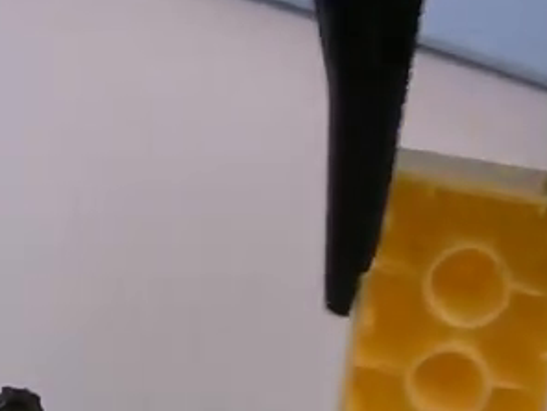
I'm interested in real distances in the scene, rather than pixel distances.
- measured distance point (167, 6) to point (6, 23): 0.099 metres
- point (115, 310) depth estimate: 0.339 metres
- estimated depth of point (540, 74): 0.502 metres
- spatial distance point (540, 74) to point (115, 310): 0.340 metres
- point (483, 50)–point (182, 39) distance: 0.215 metres
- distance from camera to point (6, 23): 0.457 metres
